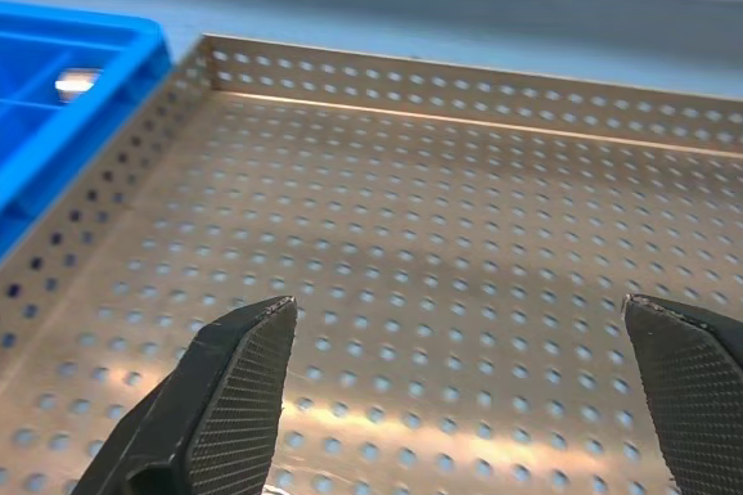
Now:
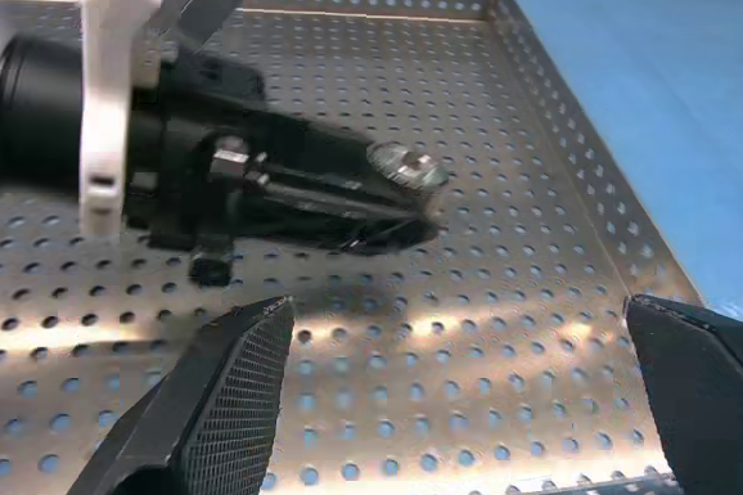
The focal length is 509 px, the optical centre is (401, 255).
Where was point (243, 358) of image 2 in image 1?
on the gripper
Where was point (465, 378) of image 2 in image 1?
out of view
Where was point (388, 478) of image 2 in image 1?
out of view
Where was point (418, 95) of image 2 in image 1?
[697, 260]
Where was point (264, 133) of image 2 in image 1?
moved
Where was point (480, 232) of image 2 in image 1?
out of view
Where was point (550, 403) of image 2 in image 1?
out of view
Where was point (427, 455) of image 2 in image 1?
out of view
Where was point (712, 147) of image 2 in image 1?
out of view
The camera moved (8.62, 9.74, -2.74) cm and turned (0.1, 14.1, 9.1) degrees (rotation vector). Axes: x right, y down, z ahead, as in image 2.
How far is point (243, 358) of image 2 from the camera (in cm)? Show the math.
In image 1: it moves with the camera, so can't triangulate
Depth ≈ 7.8 cm
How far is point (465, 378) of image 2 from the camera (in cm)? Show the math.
In image 1: out of view, so can't triangulate
Depth ≈ 22.1 cm
